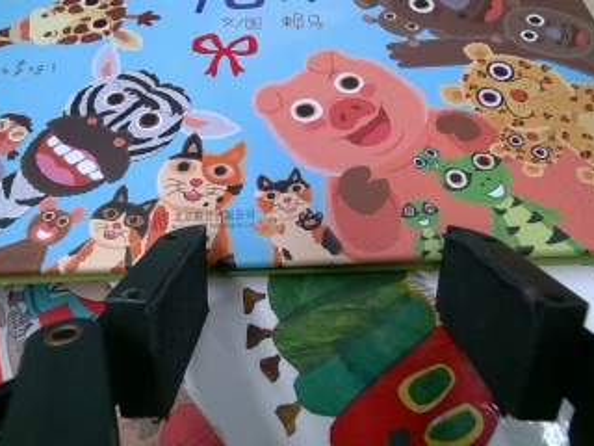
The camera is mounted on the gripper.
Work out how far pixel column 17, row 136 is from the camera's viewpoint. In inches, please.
4.2 inches
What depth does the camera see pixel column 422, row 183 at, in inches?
4.0 inches
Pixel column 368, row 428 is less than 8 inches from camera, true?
yes
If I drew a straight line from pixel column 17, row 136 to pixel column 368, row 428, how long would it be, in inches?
4.6 inches
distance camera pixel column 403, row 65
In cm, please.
12.8 centimeters
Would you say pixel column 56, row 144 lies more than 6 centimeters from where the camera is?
yes
